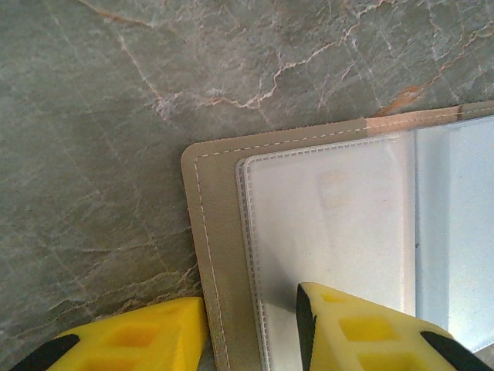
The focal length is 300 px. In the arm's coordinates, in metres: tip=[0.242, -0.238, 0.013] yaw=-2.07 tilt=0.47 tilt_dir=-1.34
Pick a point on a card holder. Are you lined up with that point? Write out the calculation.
Card holder: at (220, 233)
Where the gripper would land: (245, 297)
Gap right in the image: about -0.007 m
Gap up in the image: about 0.022 m
Image right, in the arm's axes = (cos(yaw), sin(yaw)) = (cos(-2.07), sin(-2.07)) = (-0.479, -0.878)
Image up, in the arm's axes = (-sin(yaw), cos(yaw)) = (0.878, -0.479)
Move = gap right * image right + gap up * image up = -0.007 * (-0.479, -0.878) + 0.022 * (0.878, -0.479) = (0.023, -0.004) m
Goal = tip + move = (0.242, -0.238) + (0.023, -0.004) = (0.265, -0.242) m
Length of the move = sqrt(0.023^2 + (-0.004)^2) = 0.023 m
Lined up (within 0.02 m)? 0.023 >= 0.02, so no
